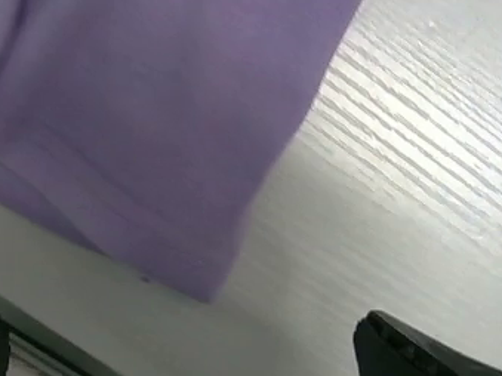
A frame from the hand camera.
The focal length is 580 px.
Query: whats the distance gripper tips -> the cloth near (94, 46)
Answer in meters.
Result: approx 0.093m
